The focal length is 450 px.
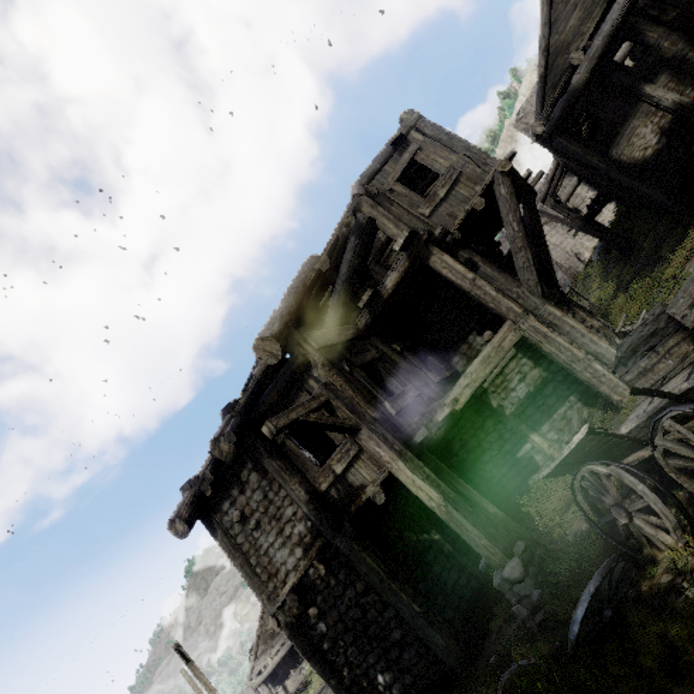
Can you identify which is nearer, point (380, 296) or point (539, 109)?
point (380, 296)

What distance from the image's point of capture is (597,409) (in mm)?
9735

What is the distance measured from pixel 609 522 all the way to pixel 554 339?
4276 mm

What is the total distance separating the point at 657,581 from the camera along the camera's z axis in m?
4.13

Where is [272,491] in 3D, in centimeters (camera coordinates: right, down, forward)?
(-153, 298, 933)

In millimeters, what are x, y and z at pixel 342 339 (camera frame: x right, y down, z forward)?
(-74, -137, 9628)

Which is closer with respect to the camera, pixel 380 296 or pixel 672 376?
pixel 672 376

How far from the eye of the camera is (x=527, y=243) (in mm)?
10805

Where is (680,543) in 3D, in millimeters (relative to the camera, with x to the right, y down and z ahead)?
(3065, 1807, 3978)

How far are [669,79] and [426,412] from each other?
1490 cm

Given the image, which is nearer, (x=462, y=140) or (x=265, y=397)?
(x=265, y=397)

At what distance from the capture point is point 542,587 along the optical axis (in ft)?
17.8

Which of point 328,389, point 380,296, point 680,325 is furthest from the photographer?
point 380,296

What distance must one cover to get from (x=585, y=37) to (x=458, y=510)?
1795 cm

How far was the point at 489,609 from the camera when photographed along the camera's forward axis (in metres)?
7.88

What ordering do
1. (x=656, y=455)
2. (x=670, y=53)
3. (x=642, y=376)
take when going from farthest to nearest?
(x=670, y=53) > (x=642, y=376) > (x=656, y=455)

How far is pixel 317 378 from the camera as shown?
844cm

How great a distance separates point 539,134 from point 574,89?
1601 mm

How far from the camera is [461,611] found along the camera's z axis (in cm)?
815

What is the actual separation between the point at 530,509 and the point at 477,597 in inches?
84.0

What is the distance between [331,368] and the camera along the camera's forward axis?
333 inches

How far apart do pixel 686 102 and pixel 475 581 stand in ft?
53.5

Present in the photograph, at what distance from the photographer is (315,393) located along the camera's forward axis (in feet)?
22.7
